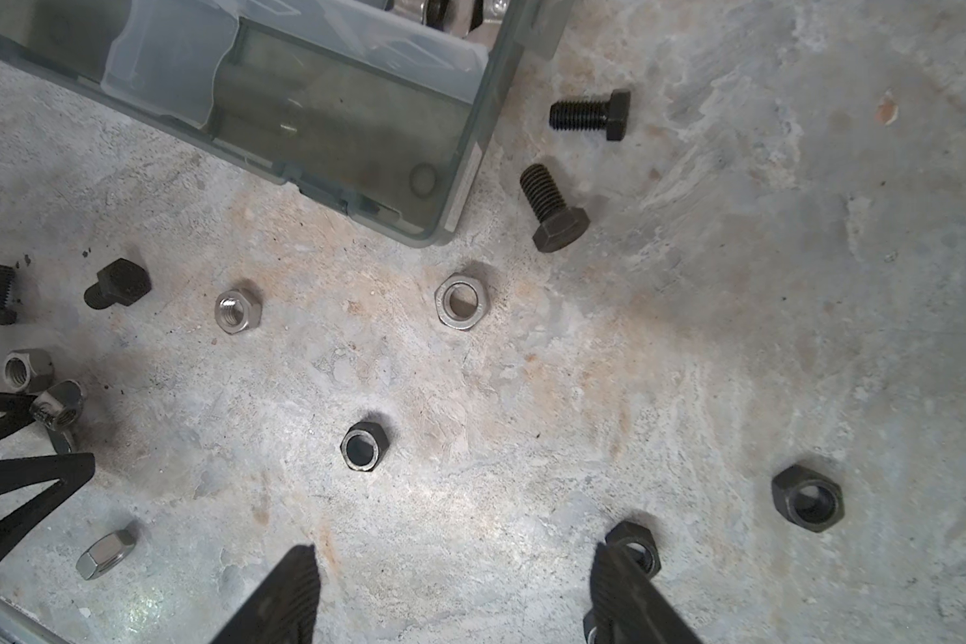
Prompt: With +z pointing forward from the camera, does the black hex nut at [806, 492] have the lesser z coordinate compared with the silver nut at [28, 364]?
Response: yes

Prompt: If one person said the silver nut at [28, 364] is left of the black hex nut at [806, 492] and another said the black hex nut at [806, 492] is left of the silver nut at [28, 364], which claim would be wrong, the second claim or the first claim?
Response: the second claim

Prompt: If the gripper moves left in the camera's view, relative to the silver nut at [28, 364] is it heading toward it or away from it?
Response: toward it

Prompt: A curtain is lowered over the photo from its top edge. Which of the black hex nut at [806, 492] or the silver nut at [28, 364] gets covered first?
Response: the silver nut

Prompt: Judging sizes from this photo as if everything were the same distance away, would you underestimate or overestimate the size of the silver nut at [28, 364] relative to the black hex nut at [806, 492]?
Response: underestimate

